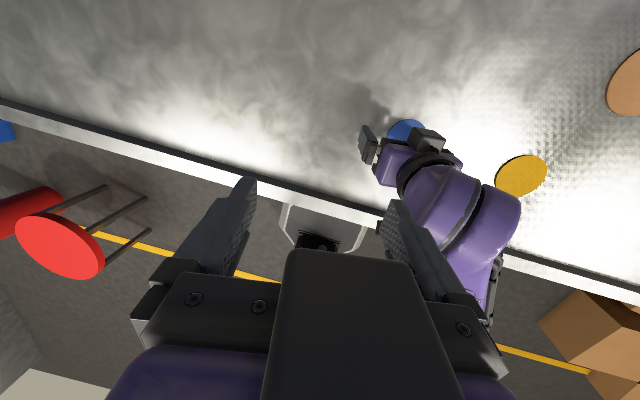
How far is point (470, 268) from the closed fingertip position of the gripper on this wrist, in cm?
13.4

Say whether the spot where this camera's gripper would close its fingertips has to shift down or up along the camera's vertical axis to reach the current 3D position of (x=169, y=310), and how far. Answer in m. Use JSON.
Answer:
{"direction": "down", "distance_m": 0.025}

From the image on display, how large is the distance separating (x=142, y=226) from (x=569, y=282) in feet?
7.313

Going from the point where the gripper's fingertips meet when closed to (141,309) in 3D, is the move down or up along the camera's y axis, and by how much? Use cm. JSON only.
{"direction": "down", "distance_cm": 2.9}

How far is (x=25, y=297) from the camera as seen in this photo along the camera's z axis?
2.334 meters

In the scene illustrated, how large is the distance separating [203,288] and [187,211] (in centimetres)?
177.8

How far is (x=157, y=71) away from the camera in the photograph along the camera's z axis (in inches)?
15.59

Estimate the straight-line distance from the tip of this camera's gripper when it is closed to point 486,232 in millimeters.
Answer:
124

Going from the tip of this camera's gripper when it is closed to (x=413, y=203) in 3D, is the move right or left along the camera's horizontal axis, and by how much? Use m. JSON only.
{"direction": "right", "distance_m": 0.093}

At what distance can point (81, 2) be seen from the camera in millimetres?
361

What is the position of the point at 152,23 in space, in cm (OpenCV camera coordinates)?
(-26.8, -28.3, 36.4)

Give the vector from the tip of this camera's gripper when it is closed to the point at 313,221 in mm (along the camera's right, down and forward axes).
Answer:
(-37, 112, 1066)

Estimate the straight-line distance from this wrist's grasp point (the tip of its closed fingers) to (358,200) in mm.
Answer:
321

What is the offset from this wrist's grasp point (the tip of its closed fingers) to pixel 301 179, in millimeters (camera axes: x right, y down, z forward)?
(-39, -45, 303)

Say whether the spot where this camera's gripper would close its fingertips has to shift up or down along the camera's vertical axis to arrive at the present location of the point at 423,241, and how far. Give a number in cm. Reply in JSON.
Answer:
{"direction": "down", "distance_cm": 1.8}

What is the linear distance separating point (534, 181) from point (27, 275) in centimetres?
368.6

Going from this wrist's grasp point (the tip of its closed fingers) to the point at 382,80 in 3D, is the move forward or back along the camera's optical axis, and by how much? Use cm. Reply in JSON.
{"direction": "forward", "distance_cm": 20.8}

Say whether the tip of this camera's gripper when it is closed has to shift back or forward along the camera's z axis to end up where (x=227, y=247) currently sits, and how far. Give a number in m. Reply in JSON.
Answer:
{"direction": "back", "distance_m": 0.062}

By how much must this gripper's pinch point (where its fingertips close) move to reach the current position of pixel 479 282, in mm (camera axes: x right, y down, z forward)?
(146, 73, 52)

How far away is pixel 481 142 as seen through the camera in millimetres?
393
